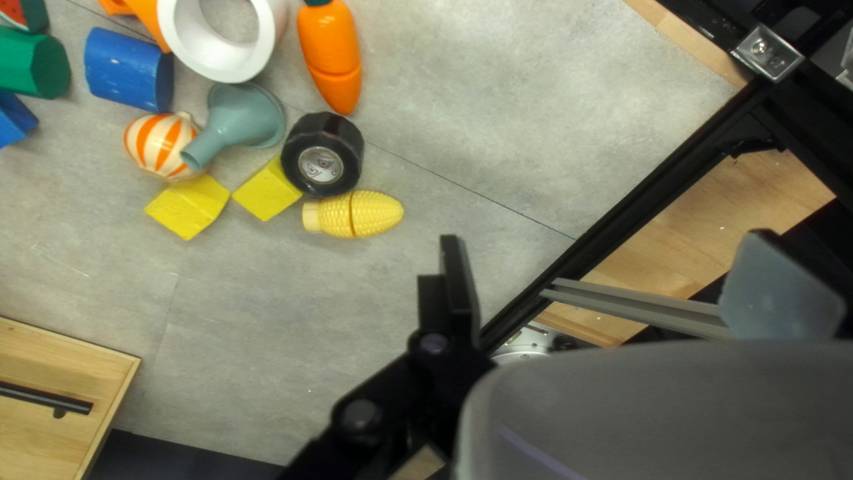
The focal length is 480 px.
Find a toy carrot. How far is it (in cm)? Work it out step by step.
Position in the image: (332, 58)
Opposite edges: (305, 63), (360, 51)
Size in pixels = √((360 - 305)² + (63 - 51)²) = 56 px
Real size ≈ 3.4 cm
Distance = focal length × real size / size in pixels = 480 × 3.4 / 56 = 29.1 cm
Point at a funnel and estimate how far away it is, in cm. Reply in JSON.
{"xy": [240, 120], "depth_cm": 32.3}
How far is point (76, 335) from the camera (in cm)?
55.4
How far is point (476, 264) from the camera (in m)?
0.45
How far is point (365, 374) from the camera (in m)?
0.59
